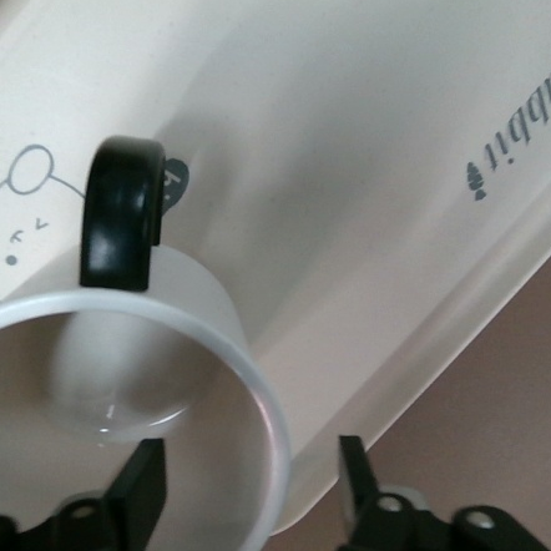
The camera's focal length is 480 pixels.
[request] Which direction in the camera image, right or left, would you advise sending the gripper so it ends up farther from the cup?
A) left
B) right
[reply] B
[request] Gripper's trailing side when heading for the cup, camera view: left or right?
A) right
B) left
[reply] A
